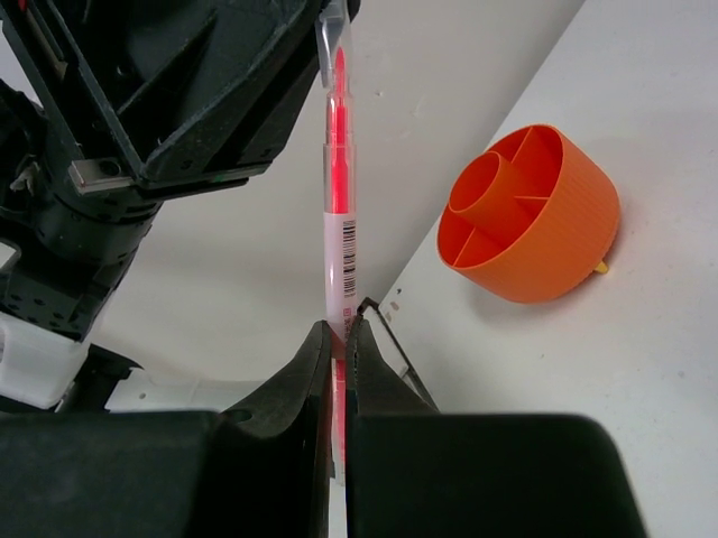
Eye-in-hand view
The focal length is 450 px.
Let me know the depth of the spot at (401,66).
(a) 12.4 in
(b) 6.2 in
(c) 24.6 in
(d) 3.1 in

(c)

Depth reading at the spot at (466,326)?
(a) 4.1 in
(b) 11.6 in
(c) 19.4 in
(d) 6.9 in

(c)

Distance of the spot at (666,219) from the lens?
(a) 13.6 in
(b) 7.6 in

(a)

